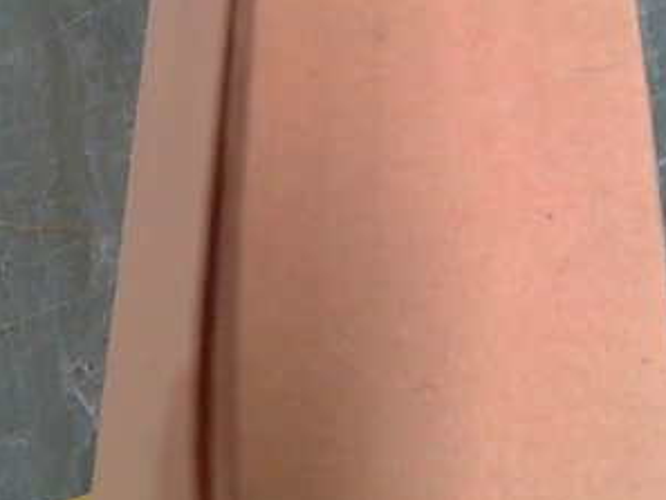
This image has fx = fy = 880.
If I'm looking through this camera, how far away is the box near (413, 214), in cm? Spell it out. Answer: Six centimetres.
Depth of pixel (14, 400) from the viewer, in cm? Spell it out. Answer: Eighteen centimetres.
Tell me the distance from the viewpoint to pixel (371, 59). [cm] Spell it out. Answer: Seven centimetres.
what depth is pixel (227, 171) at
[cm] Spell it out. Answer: Seven centimetres.
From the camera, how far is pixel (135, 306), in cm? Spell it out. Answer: Six centimetres.
